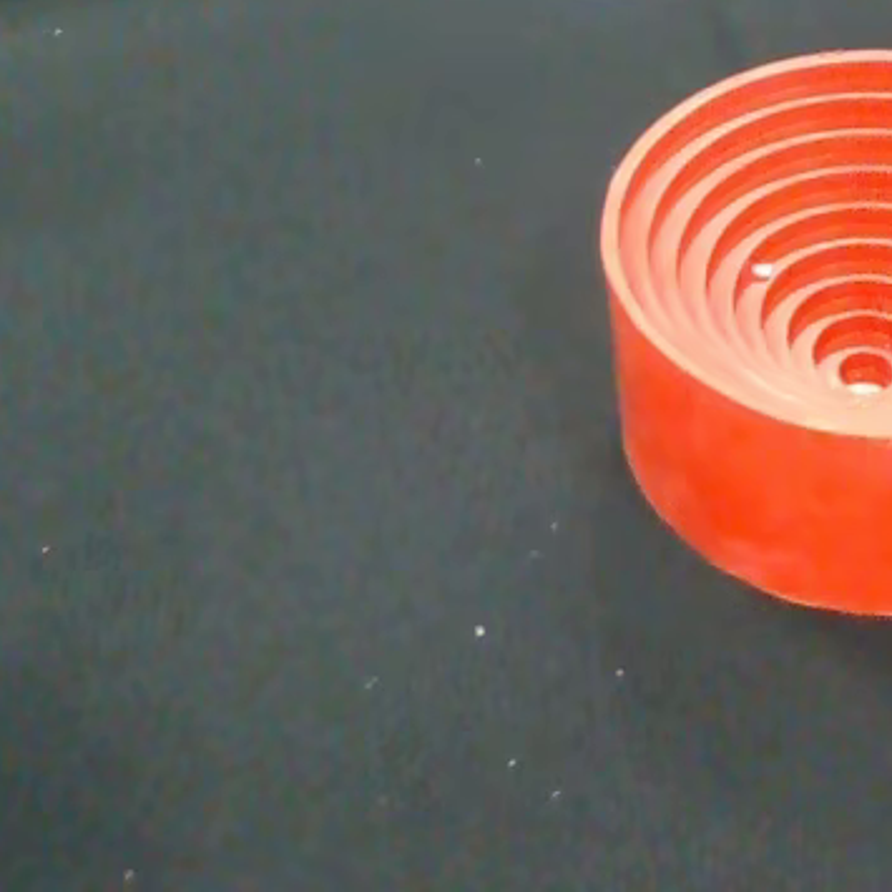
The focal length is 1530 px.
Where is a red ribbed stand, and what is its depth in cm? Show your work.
Location: (890, 265)
Edges: (890, 54), (890, 614)
Size in pixels = 614 − 54 = 560 px
True size ≈ 10.3 cm
Distance from the camera = focal length × true size / size in pixels = 1530 × 10.3 / 560 = 28.1 cm
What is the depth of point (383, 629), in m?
0.273
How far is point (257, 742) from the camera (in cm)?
26.0
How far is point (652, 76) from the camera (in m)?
0.372
